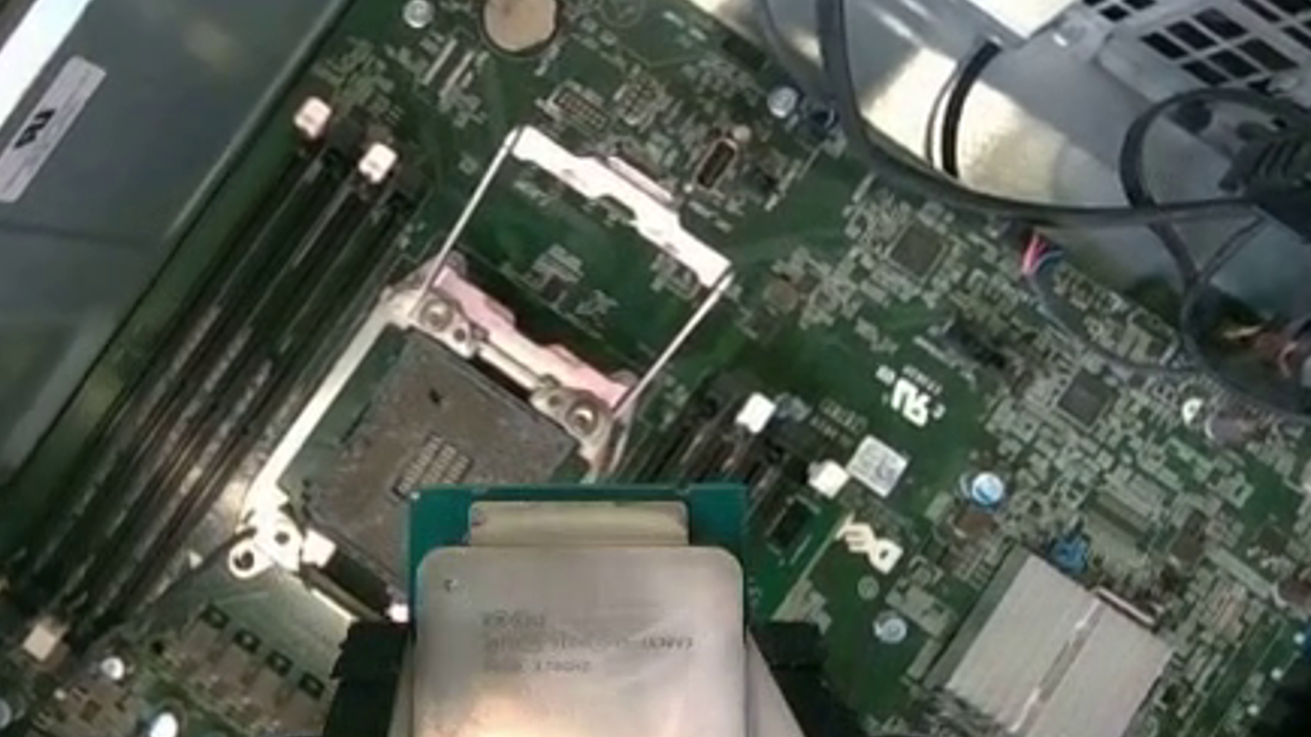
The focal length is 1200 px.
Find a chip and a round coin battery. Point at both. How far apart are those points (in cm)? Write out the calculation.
Chip: at (575, 714), depth ~ 15.4 cm
Round coin battery: at (515, 13), depth ~ 32.0 cm
Difference in the image plane ~ 11.7 cm
Depth difference = 32.0 - 15.4 = 16.6 cm
Distance = sqrt(difference in the image plane**2 + depth difference**2) = sqrt(11.7**2 + 16.6**2) = 20.3 cm
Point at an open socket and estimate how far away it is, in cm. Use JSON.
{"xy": [436, 442], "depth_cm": 31.5}
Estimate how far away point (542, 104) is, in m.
0.323
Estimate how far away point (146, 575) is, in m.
0.314
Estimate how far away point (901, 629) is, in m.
0.310
